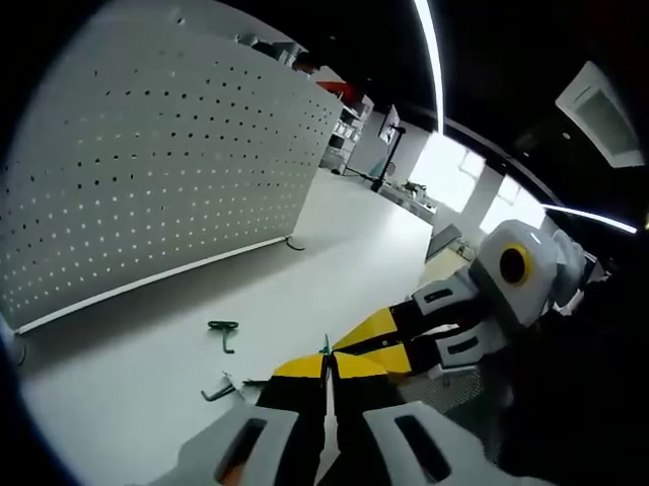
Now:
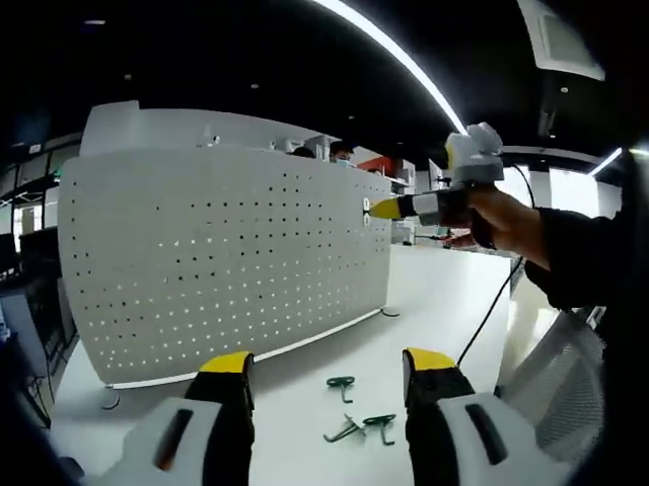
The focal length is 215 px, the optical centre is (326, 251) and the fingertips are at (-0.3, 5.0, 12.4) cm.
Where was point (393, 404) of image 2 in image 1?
[276, 363]
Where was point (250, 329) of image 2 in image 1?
[150, 245]
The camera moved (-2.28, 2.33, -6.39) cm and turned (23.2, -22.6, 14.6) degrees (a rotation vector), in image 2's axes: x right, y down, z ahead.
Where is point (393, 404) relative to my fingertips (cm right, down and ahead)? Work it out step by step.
Same point in image 1: (276, 363)
Lens distortion: too large to triangulate
Estimated depth ≈ 24.4 cm
Right of the camera ≈ 9.8 cm
Down from the camera ≈ 22.3 cm
Offset = (right, down, depth) - fingertips = (9.8, 22.3, 24.4) - (-0.3, 5.0, 12.4) = (10.1, 17.3, 12.0) cm
Between the fingers? no
